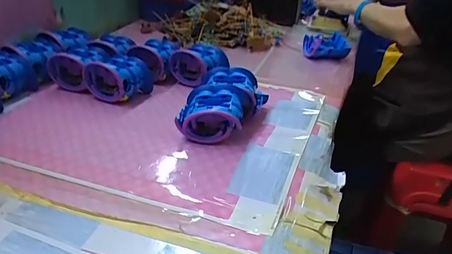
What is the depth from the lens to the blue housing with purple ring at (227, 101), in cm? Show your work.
Opposite edges: (251, 72), (187, 138)
Physical size parallel to the image plane ≈ 14.3 cm
Size in pixels = √((251 - 187)² + (138 - 72)²) = 92 px
Focal length ≈ 410 px
Depth = focal length · physical size / size in pixels = 410 · 14.3 / 92 = 63.7 cm
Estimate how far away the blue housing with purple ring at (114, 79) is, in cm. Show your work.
Opposite edges: (83, 78), (153, 78)
Physical size parallel to the image plane ≈ 12.0 cm
Size in pixels = 153 - 83 = 70 px
Depth = focal length · physical size / size in pixels = 410 · 12.0 / 70 = 70.3 cm
